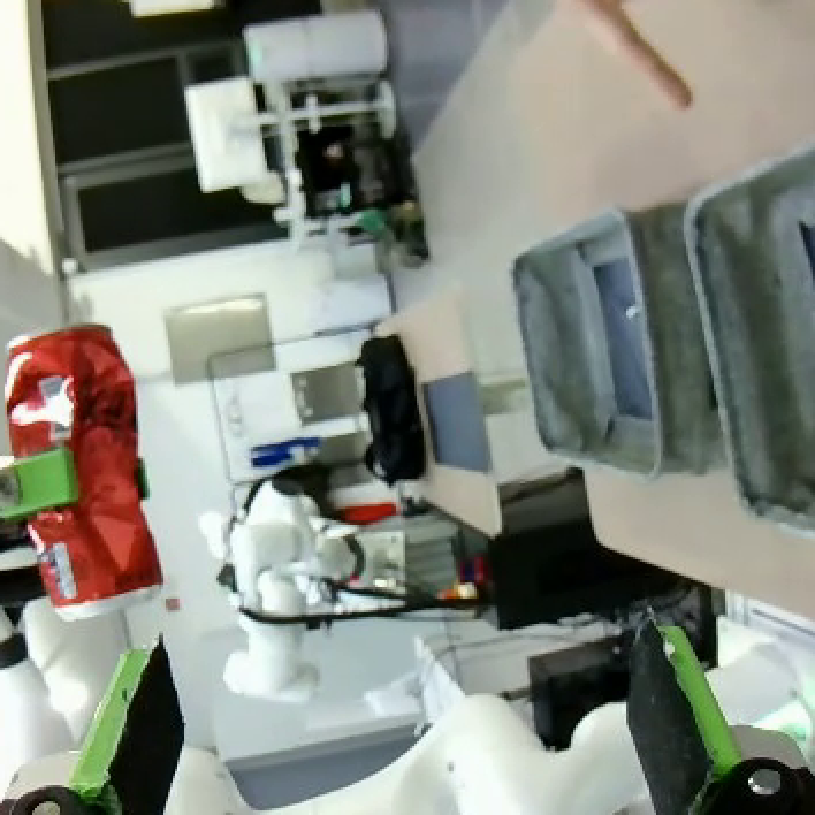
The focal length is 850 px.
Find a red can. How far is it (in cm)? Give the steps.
Location: (72, 390)
Endpoints: (60, 329), (101, 612)
Apparent size = √((101 - 60)² + (612 - 329)²) = 286 px
Actual size ≈ 12.5 cm
Distance = focal length × actual size / apparent size = 850 × 12.5 / 286 = 37.2 cm
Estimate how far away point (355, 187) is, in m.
4.795
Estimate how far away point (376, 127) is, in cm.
479.6
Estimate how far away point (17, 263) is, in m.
4.819
